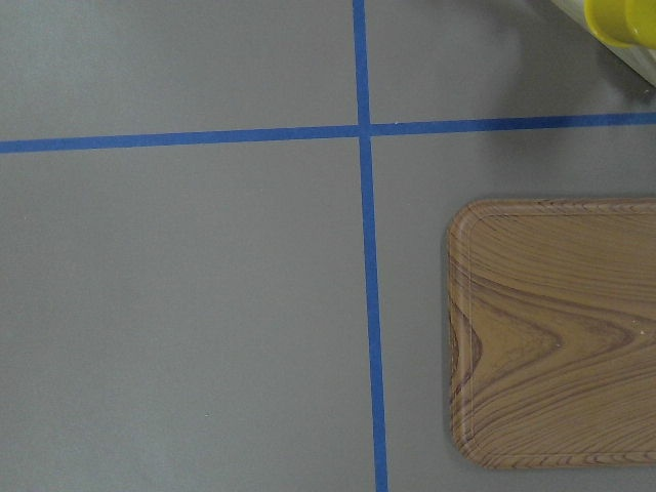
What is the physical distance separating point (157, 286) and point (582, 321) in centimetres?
35.0

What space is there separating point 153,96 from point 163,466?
0.31m

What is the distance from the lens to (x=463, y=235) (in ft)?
1.26

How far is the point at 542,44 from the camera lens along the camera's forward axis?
400 millimetres

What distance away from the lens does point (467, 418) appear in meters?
0.38

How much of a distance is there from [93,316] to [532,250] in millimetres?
366

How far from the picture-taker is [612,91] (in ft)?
1.31

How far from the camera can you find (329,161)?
400 millimetres

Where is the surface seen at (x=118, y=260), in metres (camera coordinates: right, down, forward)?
(-0.176, 0.011, 0.400)

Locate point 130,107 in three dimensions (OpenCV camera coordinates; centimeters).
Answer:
(-16.6, -11.9, 40.0)

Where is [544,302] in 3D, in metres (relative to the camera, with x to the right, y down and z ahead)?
(0.175, 0.044, 0.383)

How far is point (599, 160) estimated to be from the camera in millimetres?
400

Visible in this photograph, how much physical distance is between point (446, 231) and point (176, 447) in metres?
0.29

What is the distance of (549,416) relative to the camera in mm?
383

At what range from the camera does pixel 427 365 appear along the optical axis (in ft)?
1.31

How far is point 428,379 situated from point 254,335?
151 mm

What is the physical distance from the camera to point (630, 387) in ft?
1.26

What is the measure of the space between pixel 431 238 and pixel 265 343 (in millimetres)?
165
